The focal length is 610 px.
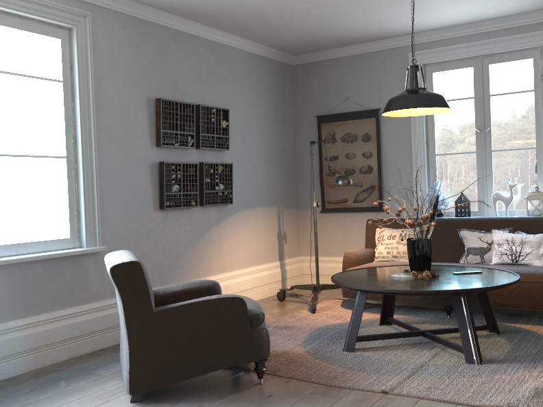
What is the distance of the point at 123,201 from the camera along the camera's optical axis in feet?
16.0

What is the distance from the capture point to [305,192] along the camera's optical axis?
7.27m

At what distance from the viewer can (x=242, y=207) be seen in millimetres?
6313

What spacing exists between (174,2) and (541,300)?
148 inches

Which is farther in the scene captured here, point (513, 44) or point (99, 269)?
point (513, 44)

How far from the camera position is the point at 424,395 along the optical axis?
3287 mm

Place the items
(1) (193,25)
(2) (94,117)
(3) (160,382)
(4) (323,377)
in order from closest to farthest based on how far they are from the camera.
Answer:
(3) (160,382) < (4) (323,377) < (2) (94,117) < (1) (193,25)

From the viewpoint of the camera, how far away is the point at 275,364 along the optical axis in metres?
3.96

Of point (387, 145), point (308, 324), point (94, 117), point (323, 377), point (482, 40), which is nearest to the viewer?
point (323, 377)

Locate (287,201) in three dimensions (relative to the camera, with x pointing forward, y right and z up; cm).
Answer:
(710, 19, 2)

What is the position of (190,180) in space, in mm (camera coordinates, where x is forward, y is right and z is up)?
(5513, -740, 209)

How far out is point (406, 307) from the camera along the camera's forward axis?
18.6ft

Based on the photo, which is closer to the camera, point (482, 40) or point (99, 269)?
point (99, 269)

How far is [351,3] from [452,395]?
342 centimetres

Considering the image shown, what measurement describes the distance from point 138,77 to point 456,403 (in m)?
3.50

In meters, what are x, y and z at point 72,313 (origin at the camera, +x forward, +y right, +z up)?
(4.39, -1.45, -0.80)

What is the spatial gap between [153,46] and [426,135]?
3024 millimetres

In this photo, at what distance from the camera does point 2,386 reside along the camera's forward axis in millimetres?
3731

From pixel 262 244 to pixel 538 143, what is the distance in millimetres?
2950

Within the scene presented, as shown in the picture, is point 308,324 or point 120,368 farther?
point 308,324

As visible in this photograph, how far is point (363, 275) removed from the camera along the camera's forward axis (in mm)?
4530

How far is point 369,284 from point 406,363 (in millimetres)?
556

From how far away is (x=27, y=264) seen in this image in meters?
4.11
